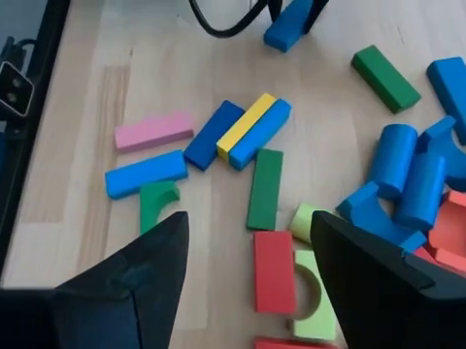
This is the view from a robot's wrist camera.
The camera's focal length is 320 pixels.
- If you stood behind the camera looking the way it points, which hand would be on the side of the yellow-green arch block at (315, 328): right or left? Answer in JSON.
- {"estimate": "right"}
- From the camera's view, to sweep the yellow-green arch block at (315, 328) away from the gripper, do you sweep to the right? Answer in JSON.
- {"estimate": "yes"}
